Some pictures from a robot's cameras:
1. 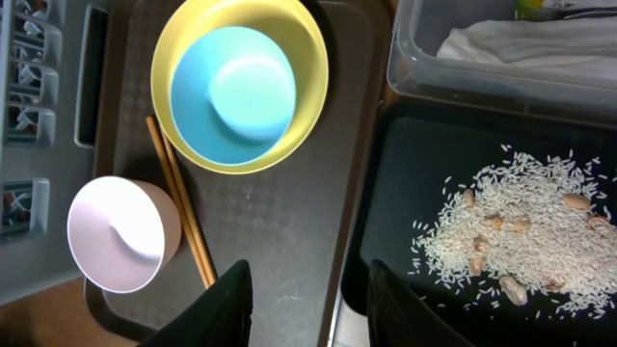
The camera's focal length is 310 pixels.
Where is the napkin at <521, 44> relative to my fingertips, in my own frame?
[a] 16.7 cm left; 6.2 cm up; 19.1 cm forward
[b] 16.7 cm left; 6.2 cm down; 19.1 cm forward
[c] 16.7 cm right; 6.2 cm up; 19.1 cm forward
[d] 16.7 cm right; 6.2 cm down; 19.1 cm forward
c
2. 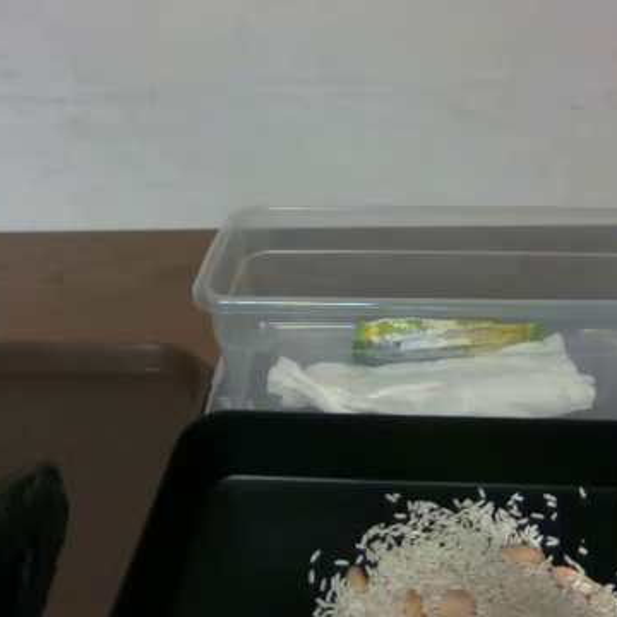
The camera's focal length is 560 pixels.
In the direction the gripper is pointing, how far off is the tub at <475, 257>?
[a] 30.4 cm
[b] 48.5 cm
a
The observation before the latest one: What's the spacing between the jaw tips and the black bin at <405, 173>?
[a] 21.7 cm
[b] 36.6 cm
a
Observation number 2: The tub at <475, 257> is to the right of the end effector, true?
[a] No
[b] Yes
b
